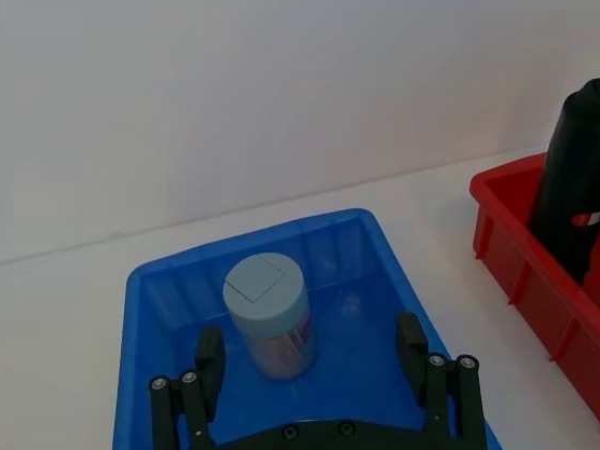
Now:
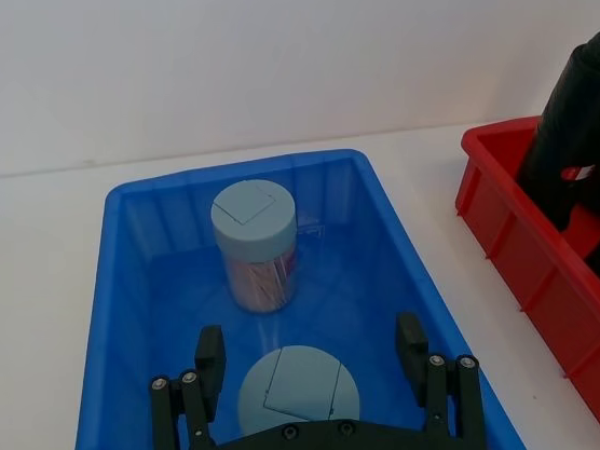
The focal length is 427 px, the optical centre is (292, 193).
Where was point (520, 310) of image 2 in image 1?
[550, 359]
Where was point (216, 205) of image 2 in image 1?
[228, 284]
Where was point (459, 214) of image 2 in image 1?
[477, 257]
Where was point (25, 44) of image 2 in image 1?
[47, 138]
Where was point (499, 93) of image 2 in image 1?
[509, 125]
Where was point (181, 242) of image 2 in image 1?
[203, 311]
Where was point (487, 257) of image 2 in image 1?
[510, 302]
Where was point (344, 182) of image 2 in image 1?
[355, 240]
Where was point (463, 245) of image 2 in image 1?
[484, 290]
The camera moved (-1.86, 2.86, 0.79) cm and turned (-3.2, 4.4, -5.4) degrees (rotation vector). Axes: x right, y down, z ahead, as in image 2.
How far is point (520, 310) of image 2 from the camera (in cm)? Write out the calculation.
Match in image 1: (550, 359)
Lens distortion: small
Without the rotation = (550, 359) rotated by (3.2, -4.4, 5.4) degrees = (488, 347)
Shift in y = 347 − 310 = 37 px
Pixels from centre = 347 − 193 = 154 px
Depth = (focal length × move down − pixels from centre × move ahead) / shift = (427 × 2.86 − 154 × 0.79) / 37 = (1221.22 − 121.66) / 37 = 1099.56 / 37 = 29.7 cm
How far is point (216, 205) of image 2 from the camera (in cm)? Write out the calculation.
Match in image 1: (228, 284)
Lens distortion: small
Without the rotation = (228, 284) rotated by (3.2, -4.4, 5.4) degrees = (188, 253)
Shift in y = 253 − 205 = 48 px
Pixels from centre = 253 − 193 = 60 px
Depth = (focal length × move down − pixels from centre × move ahead) / shift = (427 × 2.86 − 60 × 0.79) / 48 = (1221.22 − 47.4) / 48 = 1173.82 / 48 = 24.5 cm
